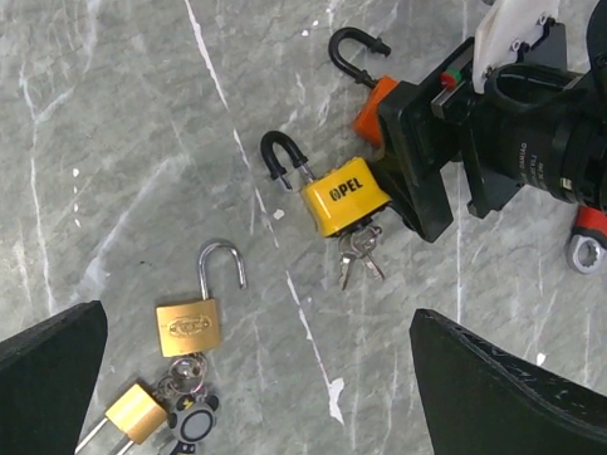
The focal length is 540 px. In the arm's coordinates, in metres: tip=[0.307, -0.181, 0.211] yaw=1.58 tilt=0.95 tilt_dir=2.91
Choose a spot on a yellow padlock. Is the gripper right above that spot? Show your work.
Yellow padlock: at (187, 321)
Going straight down, the gripper lands at: (166, 290)
Offset right in the image ≈ 0.012 m
Offset up in the image ≈ -0.018 m
Image right, in the arm's axes = (cos(yaw), sin(yaw)) = (cos(1.58), sin(1.58)) = (-0.009, 1.000)
Image up, in the arm's axes = (-sin(yaw), cos(yaw)) = (-1.000, -0.009)
Move = offset right * image right + offset up * image up = 0.012 * (-0.009, 1.000) + (-0.018) * (-1.000, -0.009) = (0.018, 0.012) m
Target = tip + move = (0.307, -0.181) + (0.018, 0.012) = (0.325, -0.169) m
Distance to move = sqrt(0.018^2 + 0.012^2) = 0.022 m
Lined up (within 0.02 m)? 0.022 >= 0.02, so no
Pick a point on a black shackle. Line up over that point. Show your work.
Black shackle: at (347, 33)
Going straight down, the gripper lands at: (166, 290)
Offset right in the image ≈ 0.117 m
Offset up in the image ≈ 0.173 m
Image right, in the arm's axes = (cos(yaw), sin(yaw)) = (cos(1.58), sin(1.58)) = (-0.009, 1.000)
Image up, in the arm's axes = (-sin(yaw), cos(yaw)) = (-1.000, -0.009)
Move = offset right * image right + offset up * image up = 0.117 * (-0.009, 1.000) + 0.173 * (-1.000, -0.009) = (-0.174, 0.115) m
Target = tip + move = (0.307, -0.181) + (-0.174, 0.115) = (0.133, -0.066) m
Distance to move = sqrt((-0.174)^2 + 0.115^2) = 0.209 m
Already lined up (within 0.02 m)? 0.209 >= 0.02, so no
